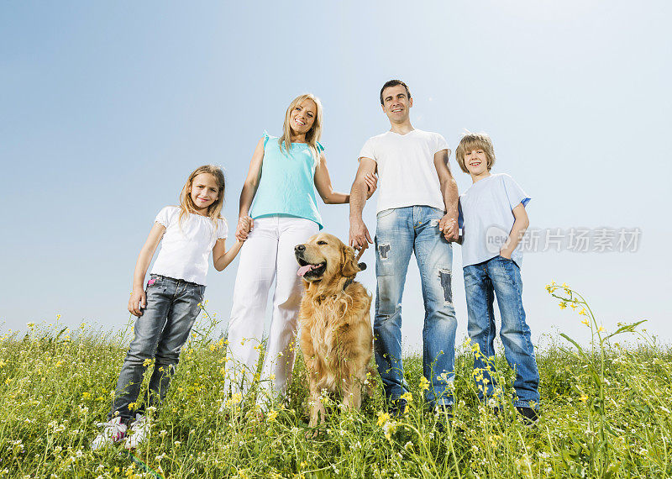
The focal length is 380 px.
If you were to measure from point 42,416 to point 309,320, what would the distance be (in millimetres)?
2120

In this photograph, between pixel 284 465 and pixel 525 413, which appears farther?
pixel 525 413

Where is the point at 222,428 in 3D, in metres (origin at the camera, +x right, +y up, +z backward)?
(-0.66, -1.10, -2.22)

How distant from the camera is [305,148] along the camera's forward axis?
4.03 m

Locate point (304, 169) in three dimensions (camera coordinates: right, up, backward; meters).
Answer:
(-0.32, 0.72, -3.89)

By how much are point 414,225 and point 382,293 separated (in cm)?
73

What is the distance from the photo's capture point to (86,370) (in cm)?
377

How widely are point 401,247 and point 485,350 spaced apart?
1240mm

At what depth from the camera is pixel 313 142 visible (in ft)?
13.7

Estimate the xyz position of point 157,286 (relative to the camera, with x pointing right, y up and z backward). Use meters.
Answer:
(-1.56, -0.41, -3.33)

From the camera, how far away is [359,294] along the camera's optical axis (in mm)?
3570

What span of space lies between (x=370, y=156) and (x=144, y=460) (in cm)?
330

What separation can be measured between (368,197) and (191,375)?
2416mm

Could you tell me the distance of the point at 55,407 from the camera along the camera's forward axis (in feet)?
9.12

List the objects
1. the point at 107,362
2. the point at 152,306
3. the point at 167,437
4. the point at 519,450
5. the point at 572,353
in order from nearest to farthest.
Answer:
the point at 572,353 → the point at 519,450 → the point at 167,437 → the point at 152,306 → the point at 107,362

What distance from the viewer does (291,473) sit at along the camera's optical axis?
75.5 inches

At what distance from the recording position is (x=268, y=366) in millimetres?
3307

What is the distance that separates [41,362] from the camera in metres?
3.65

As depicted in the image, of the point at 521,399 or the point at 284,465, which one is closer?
the point at 284,465

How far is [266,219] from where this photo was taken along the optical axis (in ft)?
12.2

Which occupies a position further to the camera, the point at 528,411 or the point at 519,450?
the point at 528,411

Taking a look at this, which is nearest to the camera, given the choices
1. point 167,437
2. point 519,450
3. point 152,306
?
point 519,450

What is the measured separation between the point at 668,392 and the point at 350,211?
276 centimetres
